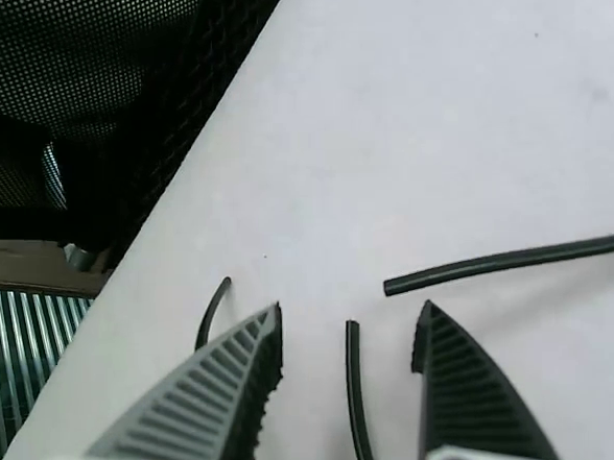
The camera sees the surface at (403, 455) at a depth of 128 mm.
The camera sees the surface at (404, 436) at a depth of 129 mm.
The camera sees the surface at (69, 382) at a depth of 245 mm.
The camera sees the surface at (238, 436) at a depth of 99 mm.
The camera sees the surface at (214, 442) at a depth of 92 mm.
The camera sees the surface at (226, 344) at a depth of 114 mm.
